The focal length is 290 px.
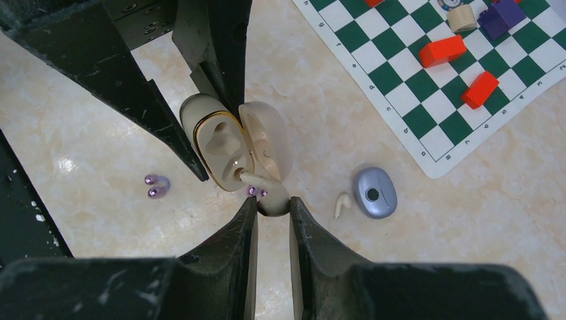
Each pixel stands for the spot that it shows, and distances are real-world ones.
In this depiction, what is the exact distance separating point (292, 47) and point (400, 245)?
11.55 inches

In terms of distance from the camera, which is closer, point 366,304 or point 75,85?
point 366,304

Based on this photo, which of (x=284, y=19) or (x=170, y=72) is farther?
(x=284, y=19)

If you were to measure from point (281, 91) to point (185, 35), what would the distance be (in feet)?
0.817

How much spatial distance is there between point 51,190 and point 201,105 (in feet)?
1.049

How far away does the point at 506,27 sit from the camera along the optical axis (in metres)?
0.389

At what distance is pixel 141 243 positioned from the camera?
0.335 metres

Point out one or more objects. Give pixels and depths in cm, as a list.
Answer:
- purple block [500, 16]: 38.7 cm
- blue-grey oval case [374, 192]: 34.1 cm

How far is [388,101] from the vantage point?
1.271ft

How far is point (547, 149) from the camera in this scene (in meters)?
0.401

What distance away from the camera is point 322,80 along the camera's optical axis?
385 mm

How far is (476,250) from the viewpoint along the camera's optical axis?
37.0cm

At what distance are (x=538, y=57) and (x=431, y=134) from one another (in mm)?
210

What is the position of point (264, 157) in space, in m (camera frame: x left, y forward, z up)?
(0.009, 0.136, 0.002)

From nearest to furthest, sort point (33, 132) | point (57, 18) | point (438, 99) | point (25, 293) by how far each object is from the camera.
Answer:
point (25, 293), point (57, 18), point (33, 132), point (438, 99)

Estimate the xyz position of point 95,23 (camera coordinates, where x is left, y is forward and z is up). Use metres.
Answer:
(0.047, 0.072, 0.035)

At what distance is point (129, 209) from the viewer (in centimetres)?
33.9

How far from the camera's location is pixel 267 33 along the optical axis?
38.8cm
